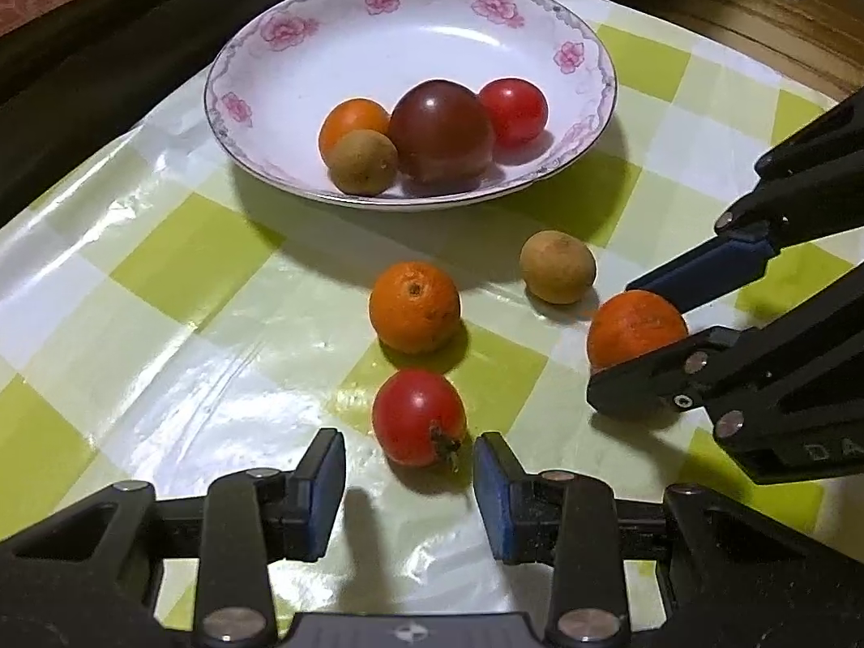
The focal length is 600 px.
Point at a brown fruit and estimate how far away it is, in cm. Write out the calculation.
Pixel: (557, 267)
Edges: (519, 269), (596, 269)
Size in the image = 596 - 519 = 77 px
True size: about 2.7 cm
Distance from the camera = focal length * true size / size in the image = 600 * 2.7 / 77 = 21.0 cm
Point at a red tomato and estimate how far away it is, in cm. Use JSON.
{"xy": [512, 111], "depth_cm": 23.3}
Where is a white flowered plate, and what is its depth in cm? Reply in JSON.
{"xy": [323, 26], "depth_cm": 29.6}
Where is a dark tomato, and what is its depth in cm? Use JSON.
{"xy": [439, 131], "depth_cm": 21.3}
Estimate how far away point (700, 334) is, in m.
0.140
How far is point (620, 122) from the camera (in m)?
0.270
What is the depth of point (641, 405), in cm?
16.5
